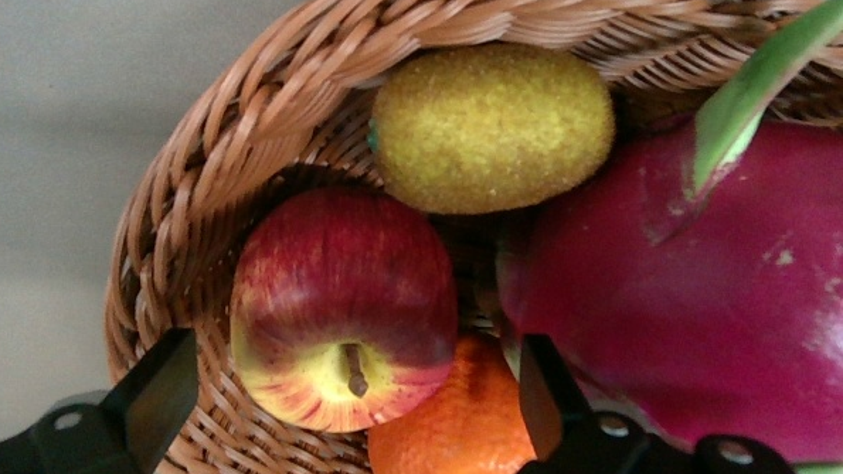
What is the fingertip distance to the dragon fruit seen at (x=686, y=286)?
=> ~93 mm
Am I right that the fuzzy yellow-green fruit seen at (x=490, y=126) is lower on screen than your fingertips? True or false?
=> False
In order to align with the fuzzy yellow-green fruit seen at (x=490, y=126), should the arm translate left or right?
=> Right
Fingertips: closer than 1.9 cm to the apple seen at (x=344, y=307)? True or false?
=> False
